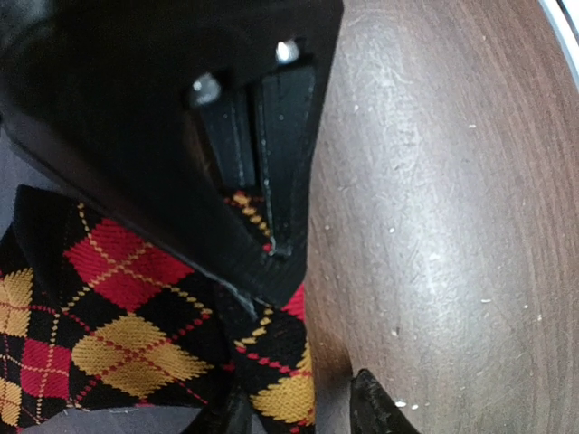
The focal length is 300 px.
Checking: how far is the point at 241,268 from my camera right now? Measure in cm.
6.2 cm
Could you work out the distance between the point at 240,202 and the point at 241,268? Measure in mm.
17 mm
